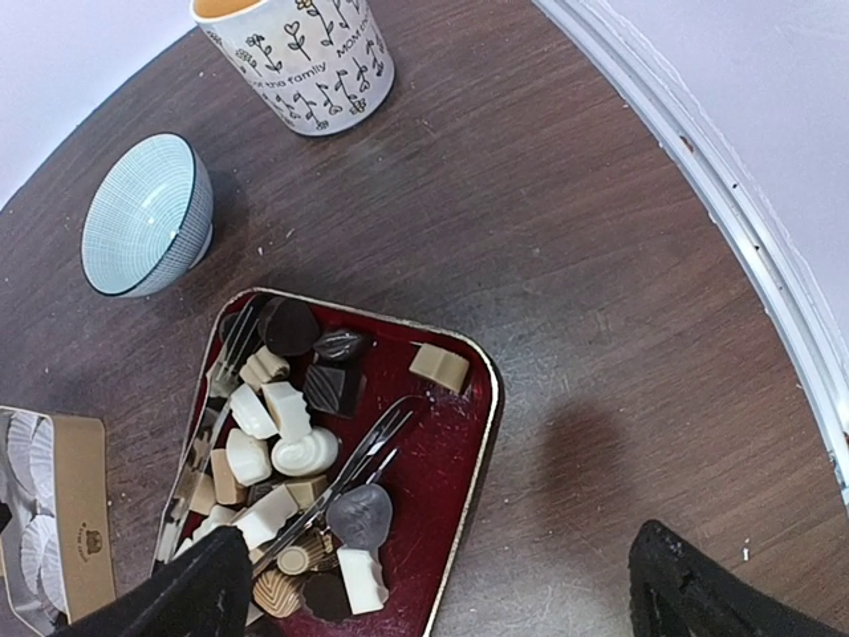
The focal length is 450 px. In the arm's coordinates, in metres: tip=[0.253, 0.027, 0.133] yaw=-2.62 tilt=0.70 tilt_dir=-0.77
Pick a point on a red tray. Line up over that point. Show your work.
Red tray: at (431, 478)
Going straight down, the gripper lands at: (496, 487)
Gap right in the picture ≈ -0.031 m
Gap up in the picture ≈ 0.005 m
Picture right, in the arm's axes = (cos(yaw), sin(yaw)) = (cos(-2.62), sin(-2.62)) = (-0.867, -0.498)
Picture up, in the arm's axes = (-sin(yaw), cos(yaw)) = (0.498, -0.867)
Move = gap right × picture right + gap up × picture up = -0.031 × (-0.867, -0.498) + 0.005 × (0.498, -0.867) = (0.029, 0.011) m
New position = tip + move = (0.253, 0.027) + (0.029, 0.011) = (0.282, 0.038) m
Distance to move = √(0.029² + 0.011²) = 0.031 m
Lined up already (within 0.02 m)? 0.031 ≥ 0.02, so no
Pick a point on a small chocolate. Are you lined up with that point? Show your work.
Small chocolate: at (287, 325)
Going straight down, the gripper lands at: (496, 487)
Gap right in the picture ≈ -0.102 m
Gap up in the picture ≈ 0.084 m
Picture right, in the arm's axes = (cos(yaw), sin(yaw)) = (cos(-2.62), sin(-2.62)) = (-0.867, -0.498)
Picture up, in the arm's axes = (-sin(yaw), cos(yaw)) = (0.498, -0.867)
Move = gap right × picture right + gap up × picture up = -0.102 × (-0.867, -0.498) + 0.084 × (0.498, -0.867) = (0.130, -0.022) m
New position = tip + move = (0.253, 0.027) + (0.130, -0.022) = (0.383, 0.005) m
Distance to move = √(0.130² + (-0.022)²) = 0.132 m
Lined up (within 0.02 m)? 0.132 ≥ 0.02, so no
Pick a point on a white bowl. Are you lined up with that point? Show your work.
White bowl: at (149, 222)
Going straight down, the gripper lands at: (496, 487)
Gap right in the picture ≈ -0.235 m
Gap up in the picture ≈ 0.170 m
Picture right, in the arm's axes = (cos(yaw), sin(yaw)) = (cos(-2.62), sin(-2.62)) = (-0.867, -0.498)
Picture up, in the arm's axes = (-sin(yaw), cos(yaw)) = (0.498, -0.867)
Move = gap right × picture right + gap up × picture up = -0.235 × (-0.867, -0.498) + 0.170 × (0.498, -0.867) = (0.288, -0.030) m
New position = tip + move = (0.253, 0.027) + (0.288, -0.030) = (0.541, -0.003) m
Distance to move = √(0.288² + (-0.030)²) = 0.290 m
Lined up (within 0.02 m)? 0.290 ≥ 0.02, so no
